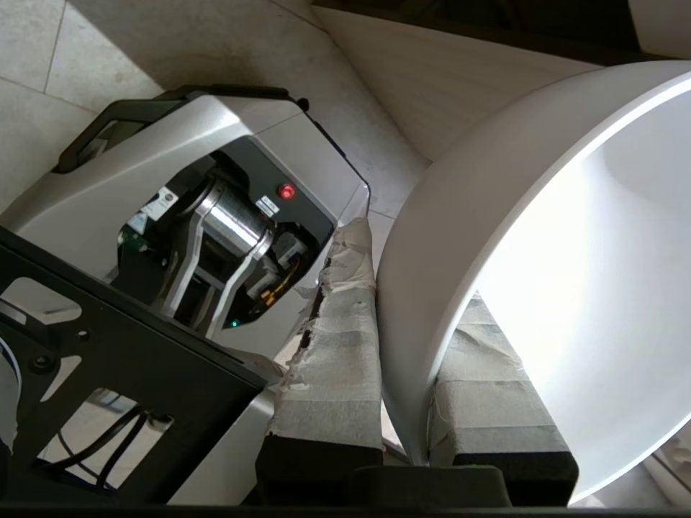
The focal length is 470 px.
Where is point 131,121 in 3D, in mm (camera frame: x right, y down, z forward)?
(-332, -214, 734)

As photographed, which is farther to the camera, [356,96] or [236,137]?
[356,96]

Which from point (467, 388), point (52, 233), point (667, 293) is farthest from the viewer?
point (52, 233)

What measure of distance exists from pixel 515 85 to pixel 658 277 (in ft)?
1.10

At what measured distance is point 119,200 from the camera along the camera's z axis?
750 millimetres

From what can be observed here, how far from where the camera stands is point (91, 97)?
2.924ft

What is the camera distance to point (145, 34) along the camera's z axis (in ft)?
2.88

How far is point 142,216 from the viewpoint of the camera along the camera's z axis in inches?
32.23

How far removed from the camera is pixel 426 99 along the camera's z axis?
72.7 cm

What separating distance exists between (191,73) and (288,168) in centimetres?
31.2

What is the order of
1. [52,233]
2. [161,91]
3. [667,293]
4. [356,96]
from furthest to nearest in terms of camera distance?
[356,96]
[161,91]
[52,233]
[667,293]

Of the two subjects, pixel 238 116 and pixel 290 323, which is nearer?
pixel 238 116

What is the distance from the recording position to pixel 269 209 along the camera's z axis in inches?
34.04

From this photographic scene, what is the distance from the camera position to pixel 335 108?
1.06 metres

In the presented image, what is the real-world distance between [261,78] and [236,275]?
41.0cm

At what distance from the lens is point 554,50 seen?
13.04 inches

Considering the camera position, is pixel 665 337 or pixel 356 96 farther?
pixel 356 96

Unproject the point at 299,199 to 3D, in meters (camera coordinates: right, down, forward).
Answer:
(-0.084, -0.108, 0.860)

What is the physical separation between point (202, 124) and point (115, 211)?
0.20 meters

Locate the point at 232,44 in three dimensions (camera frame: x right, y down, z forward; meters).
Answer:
(-0.222, -0.425, 0.934)

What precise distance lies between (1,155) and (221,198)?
0.42 metres

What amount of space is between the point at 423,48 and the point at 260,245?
505 mm

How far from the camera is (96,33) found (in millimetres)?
852
